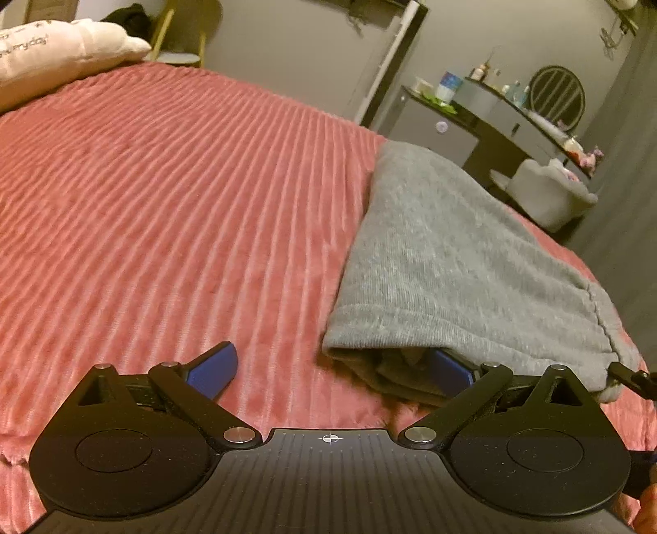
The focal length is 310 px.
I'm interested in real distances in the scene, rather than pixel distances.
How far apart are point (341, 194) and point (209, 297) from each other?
0.593 feet

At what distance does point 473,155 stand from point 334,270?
1.438 metres

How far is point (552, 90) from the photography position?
47.26 inches

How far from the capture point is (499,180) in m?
1.309

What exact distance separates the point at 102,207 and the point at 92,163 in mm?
69

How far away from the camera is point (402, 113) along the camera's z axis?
1205 mm

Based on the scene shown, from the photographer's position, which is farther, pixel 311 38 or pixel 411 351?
pixel 311 38

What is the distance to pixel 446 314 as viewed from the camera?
16.1 cm

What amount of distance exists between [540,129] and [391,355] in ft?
5.115

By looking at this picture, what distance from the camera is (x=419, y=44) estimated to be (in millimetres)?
1223

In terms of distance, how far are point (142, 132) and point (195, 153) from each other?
0.073 m

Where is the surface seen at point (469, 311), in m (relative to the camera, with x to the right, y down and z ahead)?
(0.085, 0.023, 0.176)

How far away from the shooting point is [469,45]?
1171 millimetres

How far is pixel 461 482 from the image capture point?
0.150ft

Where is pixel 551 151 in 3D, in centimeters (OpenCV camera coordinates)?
(109.9, -61.1, 116.3)

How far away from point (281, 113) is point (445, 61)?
140.0cm

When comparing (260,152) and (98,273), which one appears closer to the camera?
(98,273)

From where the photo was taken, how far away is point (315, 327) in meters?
0.179

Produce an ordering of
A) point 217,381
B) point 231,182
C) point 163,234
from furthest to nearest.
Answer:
point 231,182 → point 163,234 → point 217,381

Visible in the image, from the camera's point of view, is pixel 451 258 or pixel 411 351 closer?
pixel 411 351

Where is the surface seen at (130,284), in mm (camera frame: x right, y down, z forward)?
(-110, 6, 144)

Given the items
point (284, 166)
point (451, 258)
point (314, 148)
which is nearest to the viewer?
point (451, 258)

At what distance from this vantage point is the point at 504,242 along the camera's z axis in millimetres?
250
